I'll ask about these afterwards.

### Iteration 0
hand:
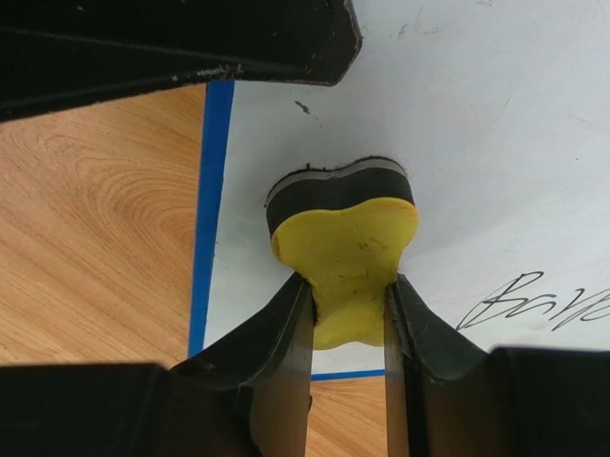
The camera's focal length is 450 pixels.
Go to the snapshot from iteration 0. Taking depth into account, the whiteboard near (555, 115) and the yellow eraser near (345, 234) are 6.7 centimeters apart.
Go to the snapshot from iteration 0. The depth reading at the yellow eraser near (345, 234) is 12.1 centimeters.

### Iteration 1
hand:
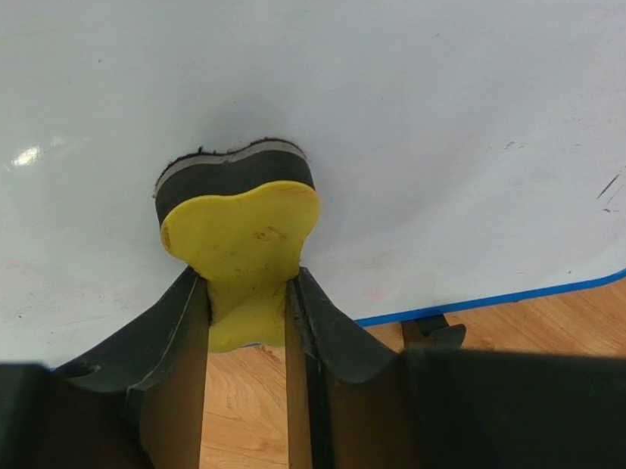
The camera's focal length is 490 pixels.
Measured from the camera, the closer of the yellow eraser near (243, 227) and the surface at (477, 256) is the yellow eraser near (243, 227).
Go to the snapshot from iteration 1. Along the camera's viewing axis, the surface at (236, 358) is 21.9 centimeters out.
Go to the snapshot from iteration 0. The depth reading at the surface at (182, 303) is 22.4 centimeters.

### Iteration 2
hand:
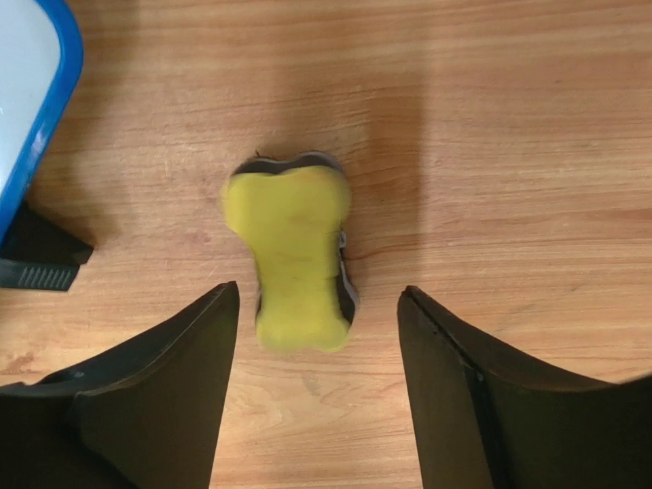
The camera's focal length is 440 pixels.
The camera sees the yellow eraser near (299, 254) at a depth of 14.2 centimeters.
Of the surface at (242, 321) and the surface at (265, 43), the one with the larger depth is the surface at (242, 321).
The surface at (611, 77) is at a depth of 14.4 centimeters.
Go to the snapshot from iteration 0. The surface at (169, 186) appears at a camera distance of 21.0 centimeters.
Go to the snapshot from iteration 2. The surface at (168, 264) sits 17.5 centimeters from the camera.
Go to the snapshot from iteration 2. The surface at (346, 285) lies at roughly 15.3 centimeters from the camera.
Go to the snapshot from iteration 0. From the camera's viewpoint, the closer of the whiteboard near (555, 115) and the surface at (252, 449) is the surface at (252, 449).
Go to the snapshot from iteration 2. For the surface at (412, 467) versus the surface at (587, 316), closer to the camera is the surface at (587, 316).
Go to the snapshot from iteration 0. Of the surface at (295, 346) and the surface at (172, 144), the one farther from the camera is the surface at (172, 144).
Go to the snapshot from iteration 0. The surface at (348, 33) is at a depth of 8.7 centimeters.
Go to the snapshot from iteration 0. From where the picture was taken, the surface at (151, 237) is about 21.3 centimeters away.
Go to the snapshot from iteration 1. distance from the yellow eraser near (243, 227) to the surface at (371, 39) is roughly 5.4 centimeters
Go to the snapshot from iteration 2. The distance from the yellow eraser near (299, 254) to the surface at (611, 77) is 11.8 centimeters.
